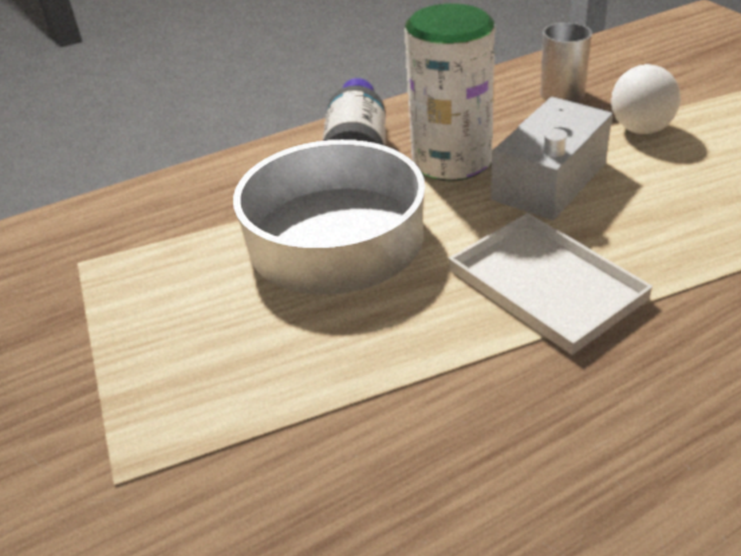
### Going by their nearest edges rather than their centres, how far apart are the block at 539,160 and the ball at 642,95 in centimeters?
4

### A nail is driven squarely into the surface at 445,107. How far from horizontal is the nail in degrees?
0

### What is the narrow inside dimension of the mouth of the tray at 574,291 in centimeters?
7

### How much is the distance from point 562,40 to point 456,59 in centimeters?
21

